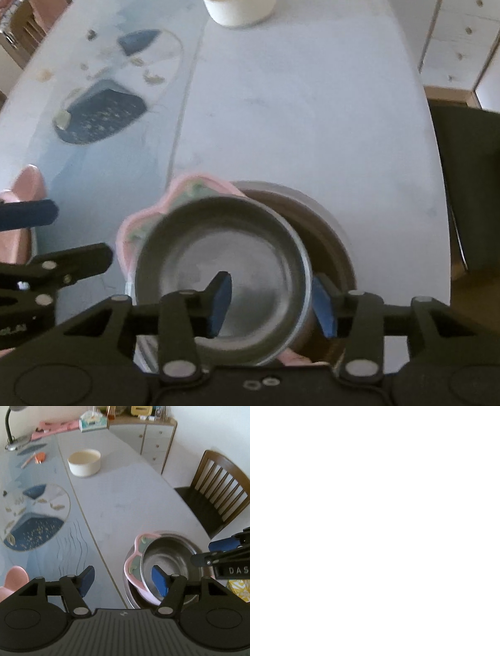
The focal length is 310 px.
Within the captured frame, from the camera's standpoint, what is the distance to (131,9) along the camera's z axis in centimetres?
51.7

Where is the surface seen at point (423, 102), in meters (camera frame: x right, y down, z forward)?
(0.203, -0.121, 0.311)

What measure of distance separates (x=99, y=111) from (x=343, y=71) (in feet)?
1.121

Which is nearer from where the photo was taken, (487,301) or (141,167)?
(141,167)

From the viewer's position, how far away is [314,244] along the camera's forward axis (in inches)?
8.62

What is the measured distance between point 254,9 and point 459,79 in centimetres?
109.1

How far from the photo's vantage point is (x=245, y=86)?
0.364m

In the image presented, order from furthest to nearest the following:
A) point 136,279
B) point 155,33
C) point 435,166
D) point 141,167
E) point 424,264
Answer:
point 155,33 → point 141,167 → point 435,166 → point 424,264 → point 136,279

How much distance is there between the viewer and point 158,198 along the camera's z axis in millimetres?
324

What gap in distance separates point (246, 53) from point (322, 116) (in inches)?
6.02

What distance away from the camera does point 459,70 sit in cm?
95.4

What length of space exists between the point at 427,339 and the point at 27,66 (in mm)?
829

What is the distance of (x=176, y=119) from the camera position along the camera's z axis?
0.363m

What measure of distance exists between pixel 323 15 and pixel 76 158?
41.6 centimetres

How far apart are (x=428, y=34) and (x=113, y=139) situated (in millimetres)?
1060

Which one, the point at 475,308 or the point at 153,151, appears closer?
the point at 153,151

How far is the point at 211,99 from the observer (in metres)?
0.365

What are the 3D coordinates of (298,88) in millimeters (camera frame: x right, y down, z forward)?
(56, -137, 348)

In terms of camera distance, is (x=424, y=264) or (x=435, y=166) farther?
(x=435, y=166)

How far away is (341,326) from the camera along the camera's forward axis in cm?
8.8

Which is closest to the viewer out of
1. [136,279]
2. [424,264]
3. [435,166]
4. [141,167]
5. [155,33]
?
[136,279]

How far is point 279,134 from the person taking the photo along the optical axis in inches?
12.87

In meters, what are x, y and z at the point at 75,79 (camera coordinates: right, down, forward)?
(-0.313, -0.216, 0.454)
